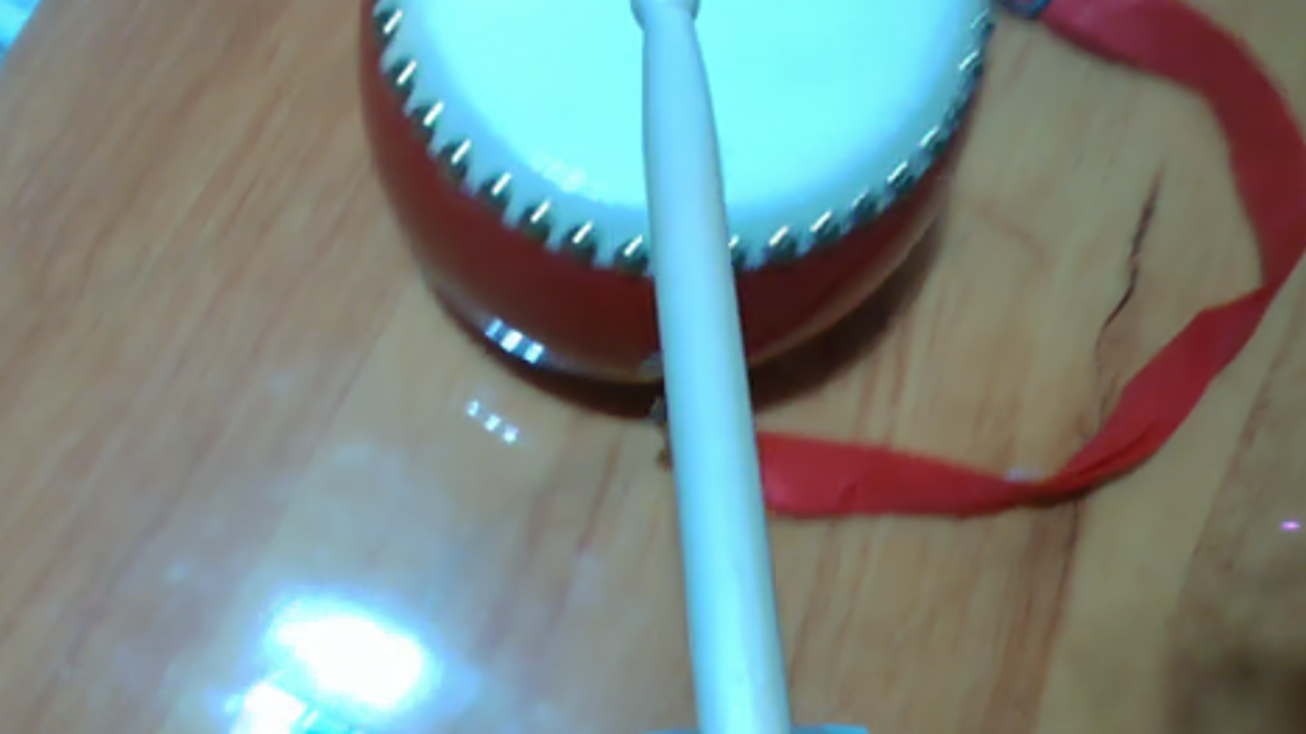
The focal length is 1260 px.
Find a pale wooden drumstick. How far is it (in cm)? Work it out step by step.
Location: (701, 394)
Edge pixels: (669, 412), (749, 402)
Size in pixels = sqrt((749 - 669)**2 + (412 - 402)**2) = 81 px
Actual size ~ 1.3 cm
Distance = focal length * actual size / size in pixels = 1260 * 1.3 / 81 = 20.2 cm
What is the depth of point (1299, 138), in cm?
42.4
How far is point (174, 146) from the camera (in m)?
0.44
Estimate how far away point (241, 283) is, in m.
0.43
